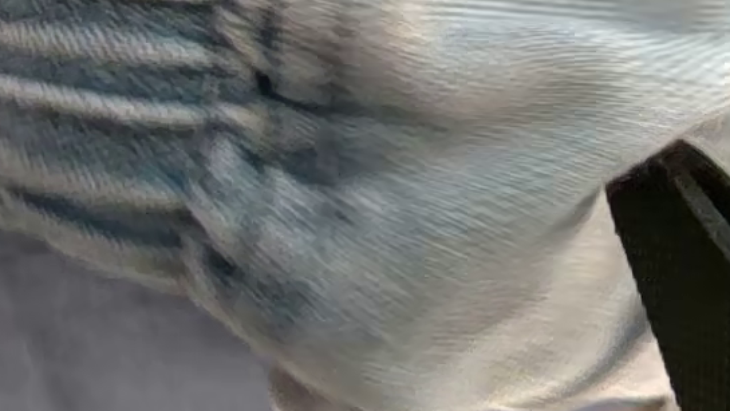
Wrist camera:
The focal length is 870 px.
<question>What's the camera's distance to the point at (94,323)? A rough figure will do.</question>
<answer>14 centimetres</answer>
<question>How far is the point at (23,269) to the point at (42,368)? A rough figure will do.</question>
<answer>2 centimetres</answer>
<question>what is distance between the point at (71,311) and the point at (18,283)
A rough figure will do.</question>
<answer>1 centimetre</answer>
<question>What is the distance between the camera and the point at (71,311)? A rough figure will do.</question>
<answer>14 centimetres</answer>
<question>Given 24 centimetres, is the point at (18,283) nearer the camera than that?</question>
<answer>yes</answer>
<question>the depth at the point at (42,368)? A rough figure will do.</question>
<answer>14 centimetres</answer>
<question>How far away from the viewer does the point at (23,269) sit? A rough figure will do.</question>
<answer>13 centimetres</answer>
